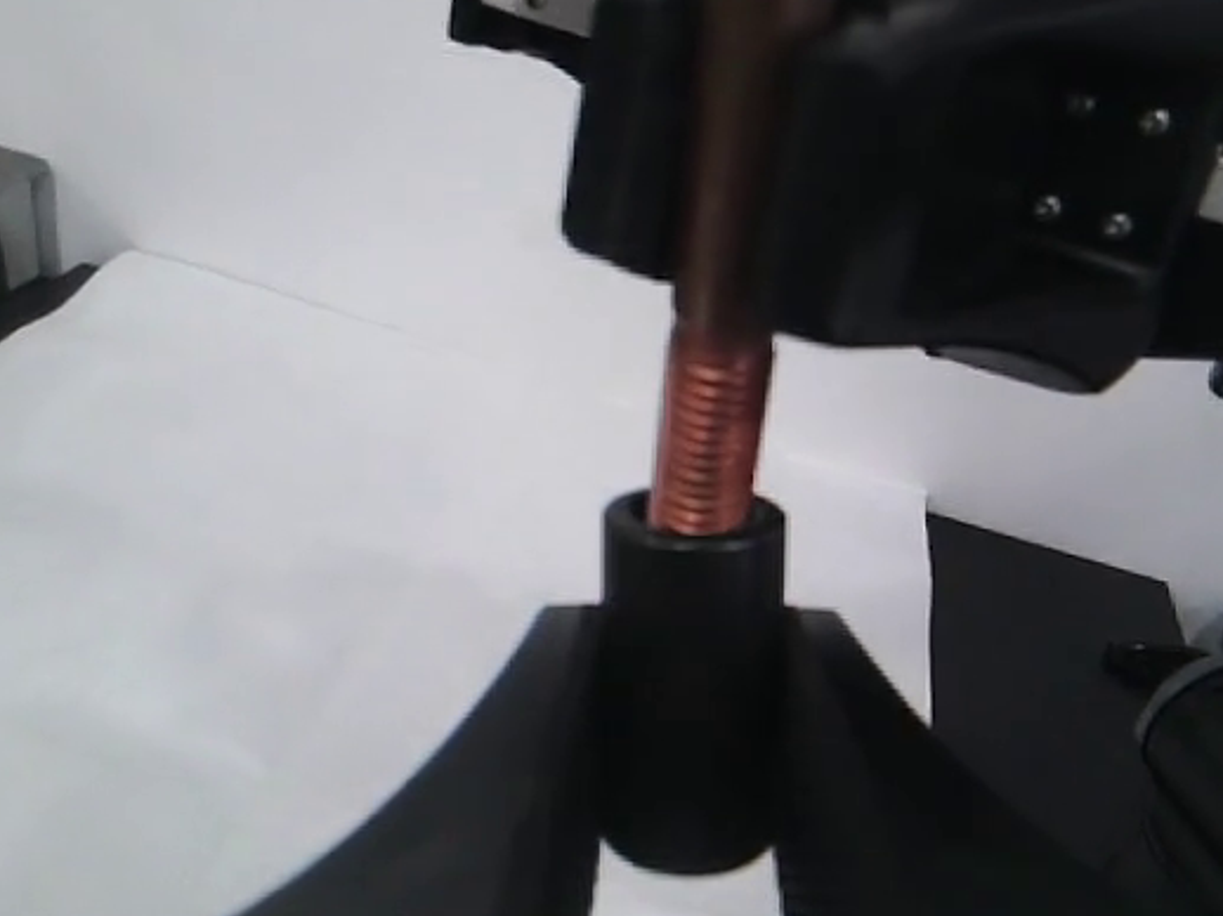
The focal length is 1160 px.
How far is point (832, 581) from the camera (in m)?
0.685
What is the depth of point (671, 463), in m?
0.106
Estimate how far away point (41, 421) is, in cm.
63.4
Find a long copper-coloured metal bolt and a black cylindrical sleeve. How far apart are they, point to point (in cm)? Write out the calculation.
Long copper-coloured metal bolt: at (718, 402), depth ≈ 10.3 cm
Black cylindrical sleeve: at (692, 676), depth ≈ 10.4 cm
Difference in the image plane ≈ 2.5 cm
Depth difference = 10.4 - 10.3 = 0.1 cm
Straight-line distance = √(difference in the image plane² + depth difference²) = √(2.5² + 0.1²) = 2.5 cm
